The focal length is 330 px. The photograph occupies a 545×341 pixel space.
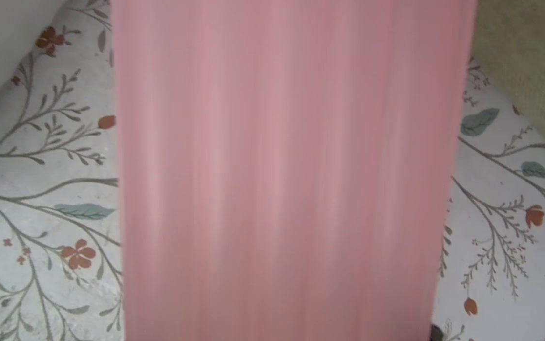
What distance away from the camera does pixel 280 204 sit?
74 millimetres

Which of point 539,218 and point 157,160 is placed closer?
point 157,160

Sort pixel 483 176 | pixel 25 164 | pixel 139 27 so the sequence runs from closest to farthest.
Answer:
pixel 139 27
pixel 25 164
pixel 483 176

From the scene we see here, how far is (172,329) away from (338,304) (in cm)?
4.0

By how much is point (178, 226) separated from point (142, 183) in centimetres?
1.2

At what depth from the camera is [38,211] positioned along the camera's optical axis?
0.175 metres

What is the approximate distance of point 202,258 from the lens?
0.075 metres

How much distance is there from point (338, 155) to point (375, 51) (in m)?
0.022

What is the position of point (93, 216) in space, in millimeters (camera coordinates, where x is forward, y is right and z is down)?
(180, -98, 23)

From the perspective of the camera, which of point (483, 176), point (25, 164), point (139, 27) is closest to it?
point (139, 27)

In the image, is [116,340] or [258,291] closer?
[258,291]

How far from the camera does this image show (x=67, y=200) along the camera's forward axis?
17.8 centimetres

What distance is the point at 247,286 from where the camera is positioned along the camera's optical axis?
7.6 centimetres

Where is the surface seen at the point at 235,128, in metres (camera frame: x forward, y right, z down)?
(0.070, -0.008, -0.008)

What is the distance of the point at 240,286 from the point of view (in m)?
0.076

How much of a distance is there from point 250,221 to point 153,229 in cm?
2.2

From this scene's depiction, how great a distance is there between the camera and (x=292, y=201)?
0.074 metres

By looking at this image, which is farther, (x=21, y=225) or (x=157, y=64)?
(x=21, y=225)

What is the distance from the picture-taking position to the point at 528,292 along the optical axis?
0.754 feet

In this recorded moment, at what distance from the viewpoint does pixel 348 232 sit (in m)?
0.077

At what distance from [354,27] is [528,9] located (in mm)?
126

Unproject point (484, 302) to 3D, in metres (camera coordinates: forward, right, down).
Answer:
(0.224, 0.147, 0.085)

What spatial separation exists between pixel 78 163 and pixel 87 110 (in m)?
0.027
